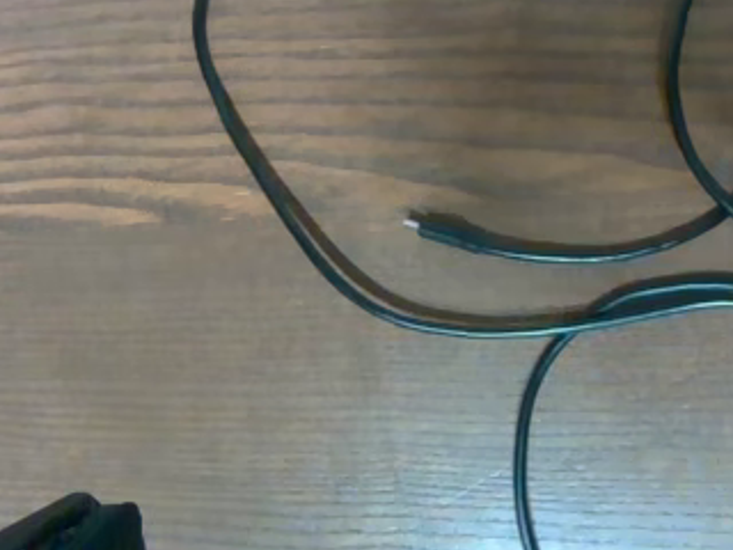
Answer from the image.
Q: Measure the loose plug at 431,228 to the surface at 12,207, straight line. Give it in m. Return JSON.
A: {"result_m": 0.184}
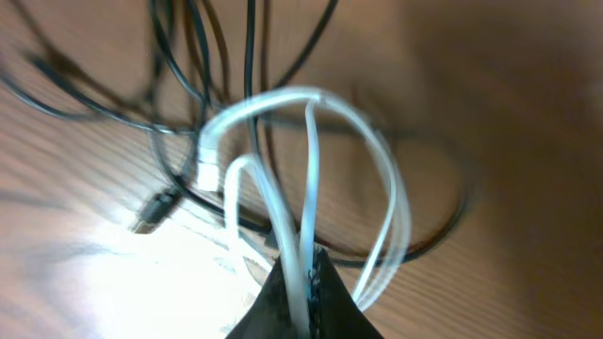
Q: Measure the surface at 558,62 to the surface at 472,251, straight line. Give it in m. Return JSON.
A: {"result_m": 0.132}
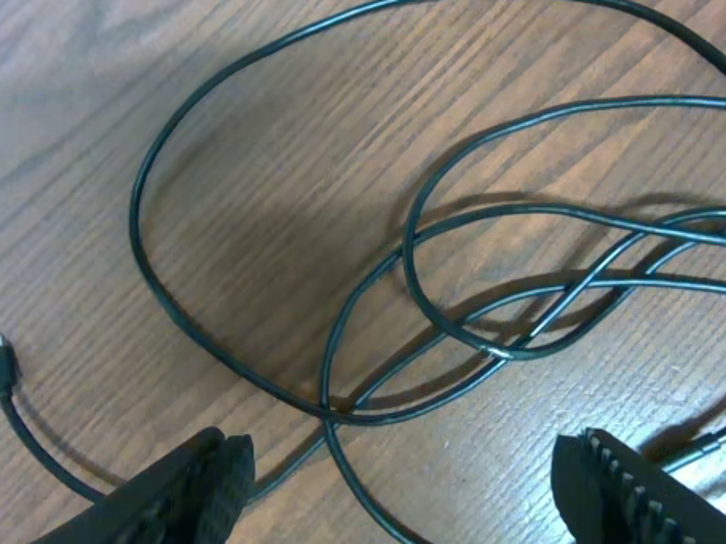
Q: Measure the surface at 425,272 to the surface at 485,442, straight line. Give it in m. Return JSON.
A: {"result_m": 0.075}
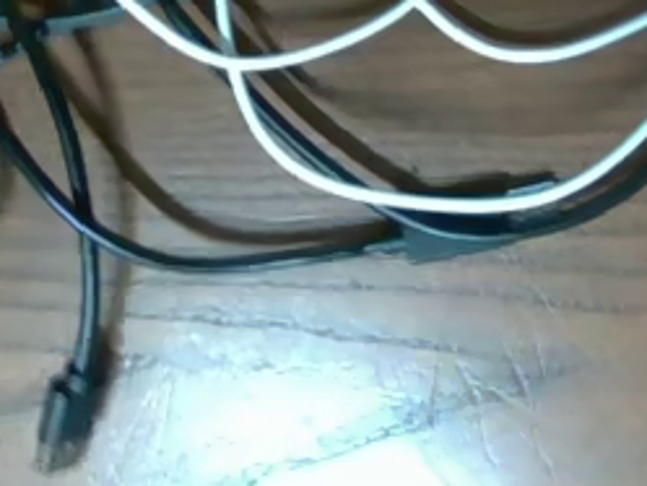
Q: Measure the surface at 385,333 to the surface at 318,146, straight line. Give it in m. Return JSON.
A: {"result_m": 0.052}
